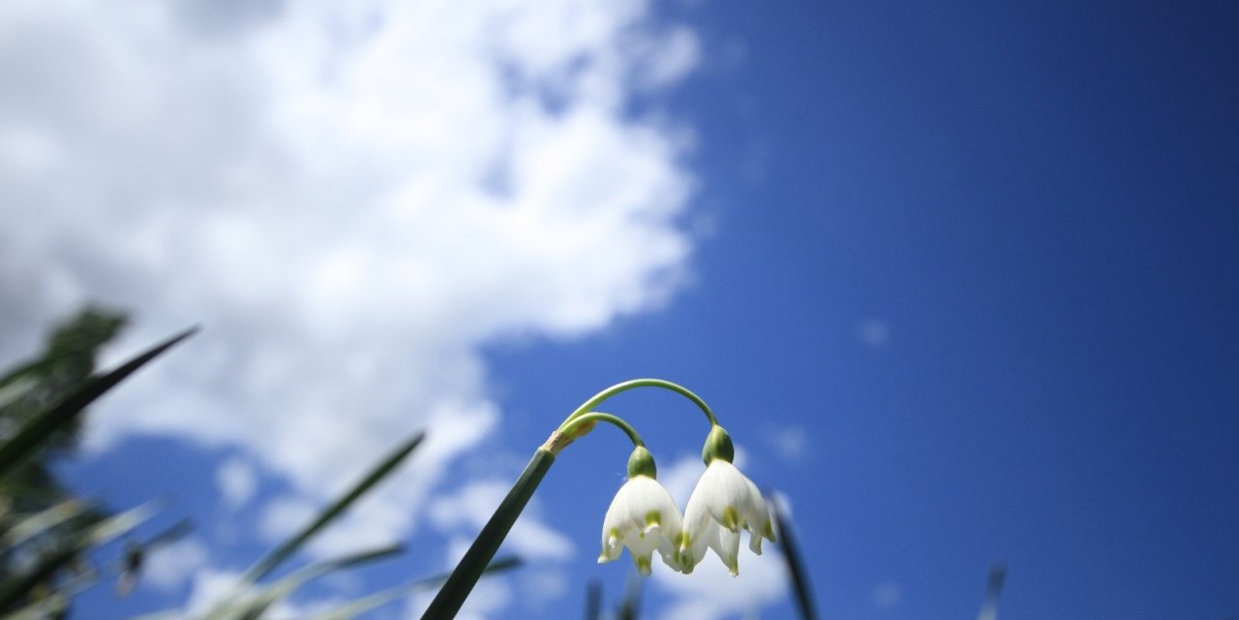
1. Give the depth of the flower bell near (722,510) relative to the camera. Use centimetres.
20.4 cm
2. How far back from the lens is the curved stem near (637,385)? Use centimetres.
19.7 cm
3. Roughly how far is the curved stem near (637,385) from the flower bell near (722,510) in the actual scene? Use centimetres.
3.0 cm
